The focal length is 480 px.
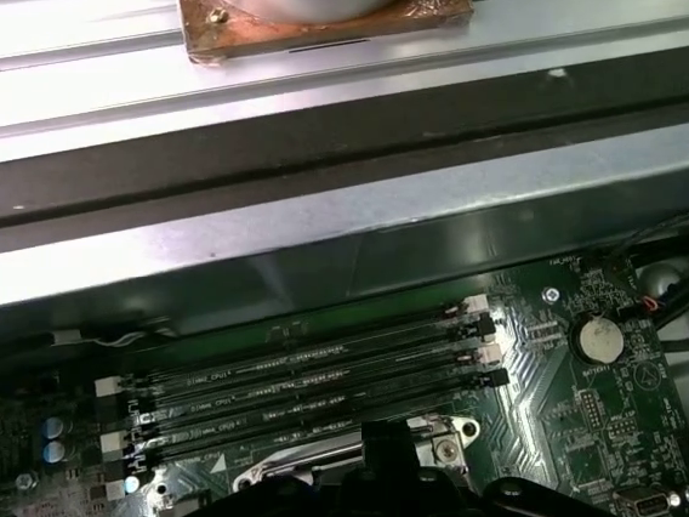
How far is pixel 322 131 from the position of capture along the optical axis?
6.4 cm

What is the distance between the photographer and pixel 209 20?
0.25 meters

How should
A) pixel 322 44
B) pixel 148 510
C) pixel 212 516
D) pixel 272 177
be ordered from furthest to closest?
pixel 322 44
pixel 148 510
pixel 212 516
pixel 272 177

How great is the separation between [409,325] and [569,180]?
0.481 ft

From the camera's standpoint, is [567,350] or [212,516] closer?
[212,516]

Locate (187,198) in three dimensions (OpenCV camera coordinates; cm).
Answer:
(-2.0, -0.8, 6.3)

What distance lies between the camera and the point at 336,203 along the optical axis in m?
0.06

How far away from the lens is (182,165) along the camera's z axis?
0.207ft

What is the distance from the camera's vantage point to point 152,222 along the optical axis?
6.2 cm

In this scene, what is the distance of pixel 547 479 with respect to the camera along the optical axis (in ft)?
0.65

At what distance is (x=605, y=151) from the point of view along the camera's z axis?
0.07m

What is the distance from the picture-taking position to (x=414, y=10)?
26.1 centimetres

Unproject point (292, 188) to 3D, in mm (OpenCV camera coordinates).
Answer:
(-7, -9, 64)

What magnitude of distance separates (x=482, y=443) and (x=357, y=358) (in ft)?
0.21

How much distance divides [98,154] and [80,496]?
18.1 centimetres

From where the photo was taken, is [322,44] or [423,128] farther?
[322,44]

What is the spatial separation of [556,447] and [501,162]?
0.18 m

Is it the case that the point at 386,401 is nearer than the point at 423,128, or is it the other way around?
the point at 423,128

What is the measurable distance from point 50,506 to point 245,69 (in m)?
0.22

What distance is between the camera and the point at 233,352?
0.668 ft

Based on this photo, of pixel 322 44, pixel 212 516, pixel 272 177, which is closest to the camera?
pixel 272 177

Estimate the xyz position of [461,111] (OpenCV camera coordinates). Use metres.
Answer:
(0.016, -0.020, 0.066)

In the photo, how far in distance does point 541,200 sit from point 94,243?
0.200 feet
